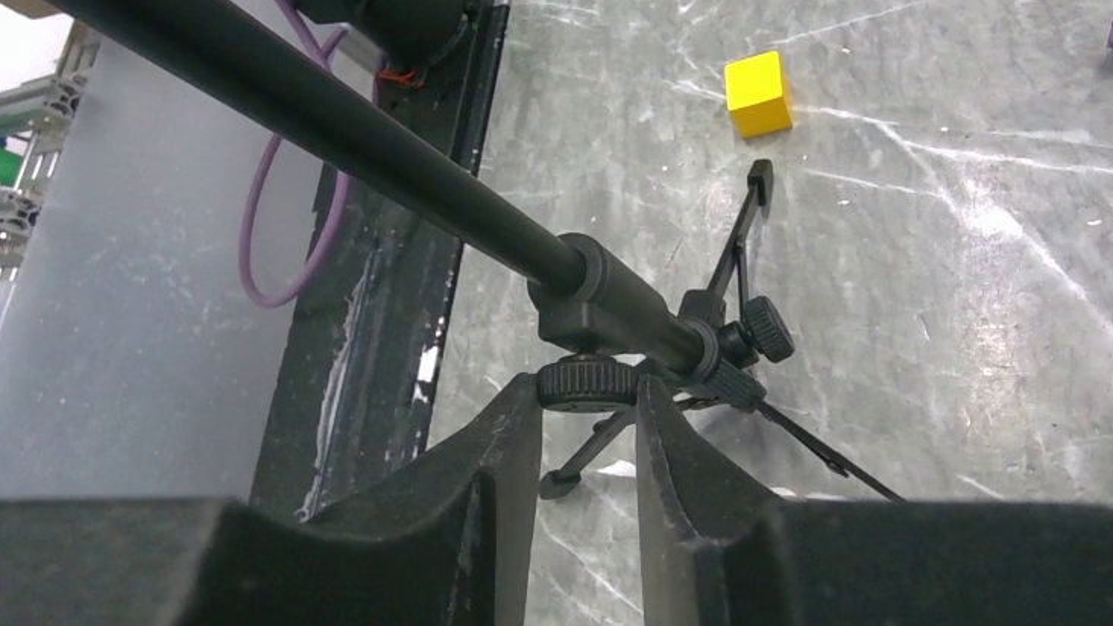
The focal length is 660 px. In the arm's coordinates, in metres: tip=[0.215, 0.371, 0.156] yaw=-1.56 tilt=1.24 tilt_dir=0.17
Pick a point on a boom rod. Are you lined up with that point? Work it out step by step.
Boom rod: at (337, 114)
Spot straight below the gripper: (587, 391)
Offset right in the picture ≈ 0.006 m, after correcting for the viewing angle (in raw pixels, the point is left of the landing spot)
Offset up in the picture ≈ 0.019 m
Picture right, in the arm's axes = (cos(yaw), sin(yaw)) = (cos(-1.56), sin(-1.56)) = (0.011, -1.000)
Picture up, in the arm's axes = (-sin(yaw), cos(yaw)) = (1.000, 0.011)
Move = offset right · picture right + offset up · picture up = 0.006 · (0.011, -1.000) + 0.019 · (1.000, 0.011) = (0.019, -0.006) m
Target = tip + move = (0.215, 0.371) + (0.019, -0.006) = (0.234, 0.365) m
Distance to move = √(0.019² + (-0.006)²) = 0.01992 m
Lined up (within 0.02 m)? 0.01992 < 0.02, so yes
